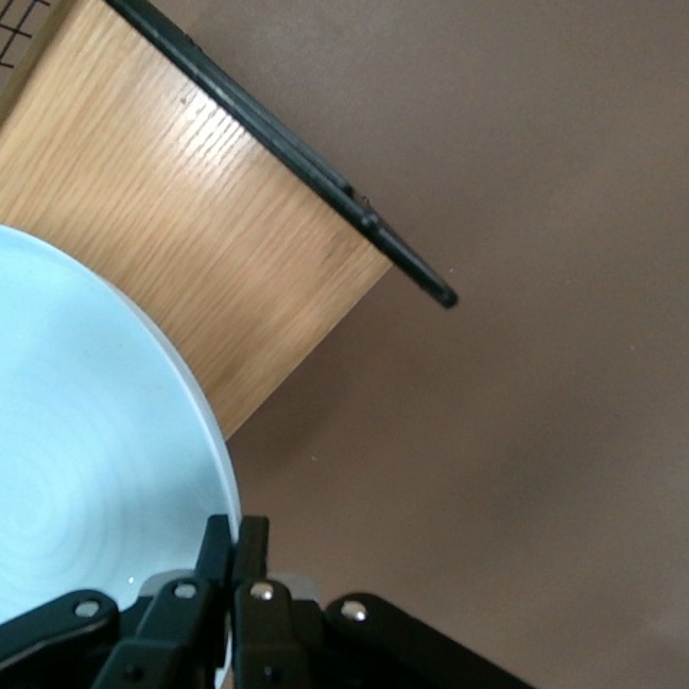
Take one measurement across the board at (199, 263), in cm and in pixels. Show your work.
True size ~ 14.7 cm
Endpoints: (17, 98), (303, 357)
Apparent size = sqrt((303 - 17)**2 + (357 - 98)**2) = 386 px
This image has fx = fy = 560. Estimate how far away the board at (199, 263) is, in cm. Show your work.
Distance from the camera = focal length * true size / apparent size = 560 * 14.7 / 386 = 21.3 cm
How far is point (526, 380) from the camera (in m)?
0.393
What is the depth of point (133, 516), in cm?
18.6
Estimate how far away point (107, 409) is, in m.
0.179
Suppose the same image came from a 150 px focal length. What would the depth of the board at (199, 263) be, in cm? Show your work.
Distance from the camera = focal length * true size / apparent size = 150 * 14.7 / 386 = 5.7 cm
